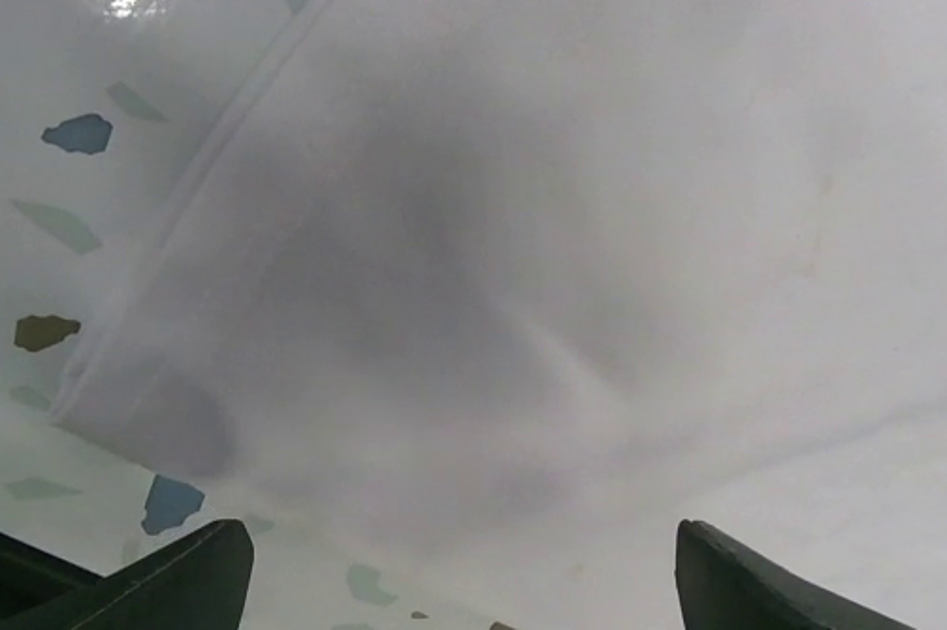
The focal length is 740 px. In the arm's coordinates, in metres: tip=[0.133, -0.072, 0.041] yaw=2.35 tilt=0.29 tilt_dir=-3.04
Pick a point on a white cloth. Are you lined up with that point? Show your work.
White cloth: pixel (556, 258)
Where the gripper would land: (437, 432)
Gap right in the image ~ 0.027 m
Gap up in the image ~ 0.043 m
Image right, in the arm's axes = (cos(yaw), sin(yaw)) = (cos(2.35), sin(2.35)) = (-0.703, 0.711)
Image up, in the arm's axes = (-sin(yaw), cos(yaw)) = (-0.711, -0.703)
Move = gap right * image right + gap up * image up = 0.027 * (-0.703, 0.711) + 0.043 * (-0.711, -0.703) = (-0.050, -0.011) m
Target = tip + move = (0.133, -0.072) + (-0.050, -0.011) = (0.083, -0.083) m
Length of the move = sqrt((-0.050)**2 + (-0.011)**2) = 0.051 m
Lined up (within 0.02 m)? 0.051 >= 0.02, so no
